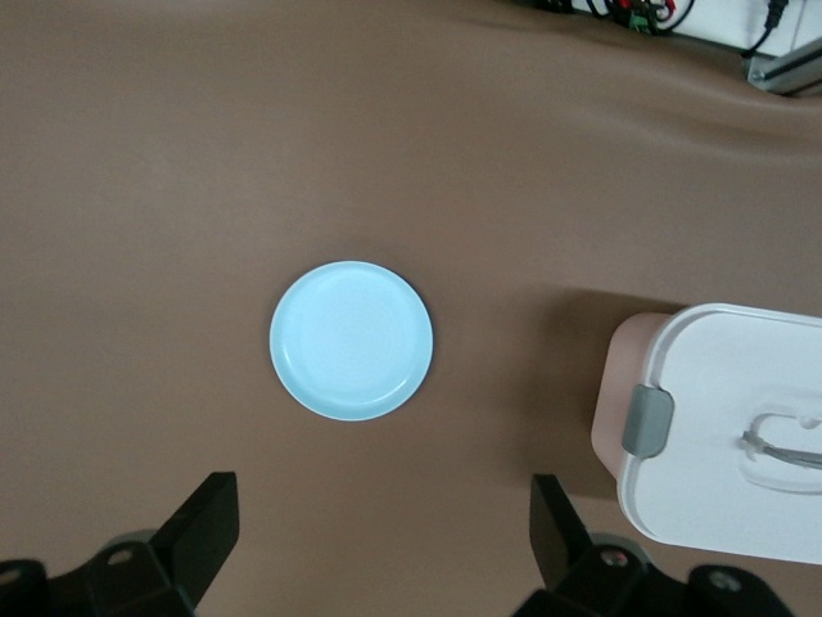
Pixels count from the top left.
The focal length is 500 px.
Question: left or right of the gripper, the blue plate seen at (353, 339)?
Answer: Left

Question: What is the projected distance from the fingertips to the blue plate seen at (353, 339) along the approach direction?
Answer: 425 millimeters

